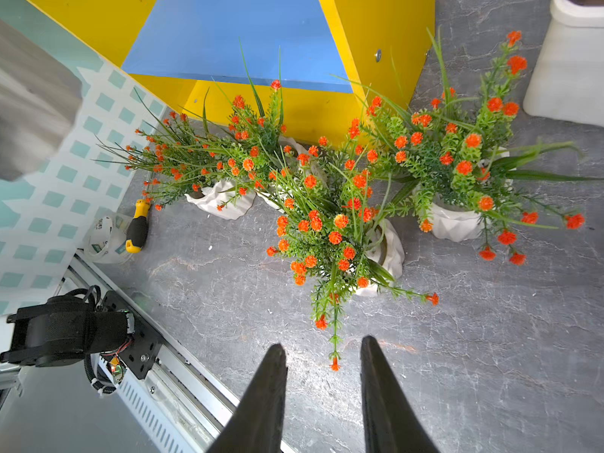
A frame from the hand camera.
is pixel (157, 113) closer than 100 cm to the camera
a. No
b. Yes
=> b.
is pixel (78, 270) closer than 31 cm to the camera
a. Yes
b. No
=> b.
is pixel (593, 170) closer than 20 cm to the camera
a. Yes
b. No
=> b.
is pixel (88, 351) closer than 30 cm to the camera
a. No
b. Yes
=> a.
is pixel (82, 121) closer than 90 cm to the camera
a. No
b. Yes
=> b.
